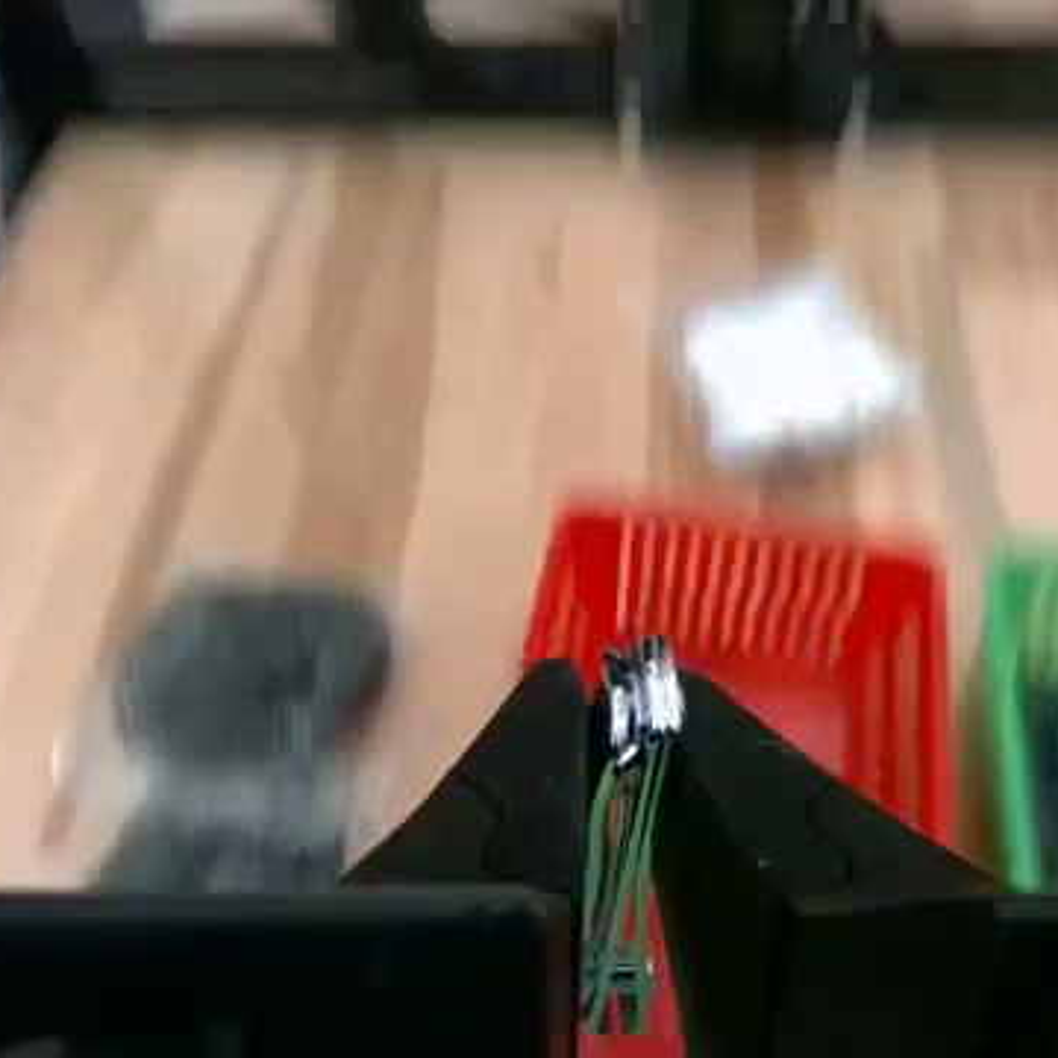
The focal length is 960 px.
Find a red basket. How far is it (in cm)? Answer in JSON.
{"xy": [800, 612], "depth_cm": 30.3}
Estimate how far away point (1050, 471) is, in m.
0.360
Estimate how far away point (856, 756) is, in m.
0.299
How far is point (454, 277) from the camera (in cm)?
44.1
